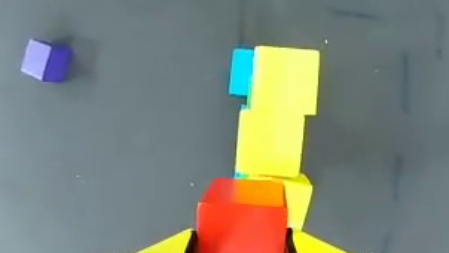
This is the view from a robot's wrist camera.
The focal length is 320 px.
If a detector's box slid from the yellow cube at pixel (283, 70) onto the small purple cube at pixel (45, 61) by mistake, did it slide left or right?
left
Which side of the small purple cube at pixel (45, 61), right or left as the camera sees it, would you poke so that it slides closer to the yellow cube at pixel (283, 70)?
left
